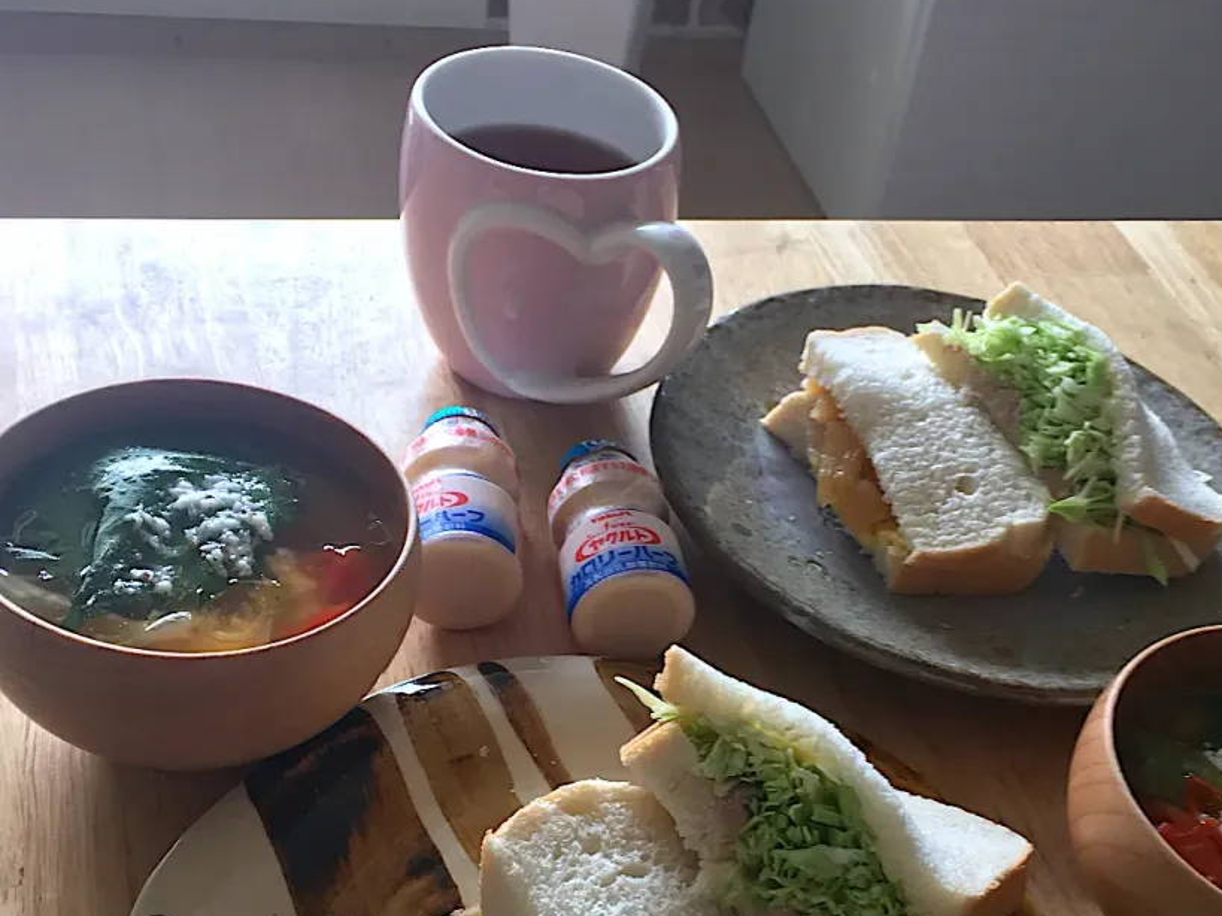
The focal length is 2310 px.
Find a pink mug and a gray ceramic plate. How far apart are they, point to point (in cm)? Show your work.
Pink mug: at (545, 230), depth ≈ 73.6 cm
Gray ceramic plate: at (846, 582), depth ≈ 73.2 cm
Offset in the image plane ≈ 14.8 cm
Depth offset = 73.6 - 73.2 = 0.4 cm
Straight-line distance = sqrt(offset in the image plane^2 + depth offset^2) = sqrt(14.8^2 + 0.4^2) = 14.8 cm
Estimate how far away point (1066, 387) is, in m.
0.77
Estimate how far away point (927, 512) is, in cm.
73.6
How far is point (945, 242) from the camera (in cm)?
92.5
